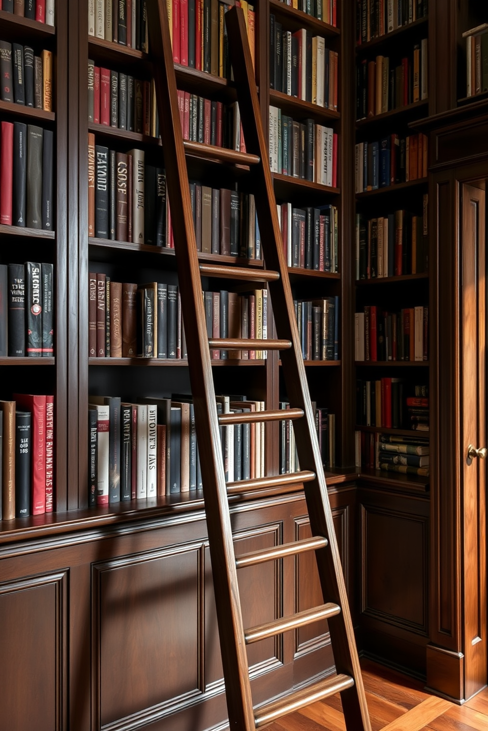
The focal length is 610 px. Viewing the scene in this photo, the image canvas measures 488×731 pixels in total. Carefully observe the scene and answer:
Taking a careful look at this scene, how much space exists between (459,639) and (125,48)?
8.12ft

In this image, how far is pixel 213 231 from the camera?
89.4 inches

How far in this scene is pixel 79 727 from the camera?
5.99 feet

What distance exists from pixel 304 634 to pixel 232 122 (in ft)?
6.76

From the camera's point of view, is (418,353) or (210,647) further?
(418,353)

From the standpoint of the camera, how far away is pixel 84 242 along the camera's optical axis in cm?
191

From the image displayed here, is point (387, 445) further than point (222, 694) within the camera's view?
Yes

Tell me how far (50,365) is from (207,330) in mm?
542

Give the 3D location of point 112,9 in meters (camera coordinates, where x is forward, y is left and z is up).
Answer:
(2.00, 0.43, 1.17)

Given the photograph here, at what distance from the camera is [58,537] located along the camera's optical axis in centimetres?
178

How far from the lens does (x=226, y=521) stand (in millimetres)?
1697

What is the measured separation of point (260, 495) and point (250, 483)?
52 cm

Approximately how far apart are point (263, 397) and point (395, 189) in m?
1.09

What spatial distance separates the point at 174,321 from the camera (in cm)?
214

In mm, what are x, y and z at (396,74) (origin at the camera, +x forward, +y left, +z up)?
(2670, -666, 1275)

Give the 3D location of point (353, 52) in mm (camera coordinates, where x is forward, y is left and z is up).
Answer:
(2795, -504, 1434)

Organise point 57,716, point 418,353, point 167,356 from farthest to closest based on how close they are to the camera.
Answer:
1. point 418,353
2. point 167,356
3. point 57,716

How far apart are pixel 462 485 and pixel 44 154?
6.33ft

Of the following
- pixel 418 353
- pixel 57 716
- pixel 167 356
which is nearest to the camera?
pixel 57 716

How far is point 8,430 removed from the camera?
1.76 m

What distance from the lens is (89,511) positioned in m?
1.89

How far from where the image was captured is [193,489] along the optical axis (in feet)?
7.19

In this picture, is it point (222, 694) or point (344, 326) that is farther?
point (344, 326)
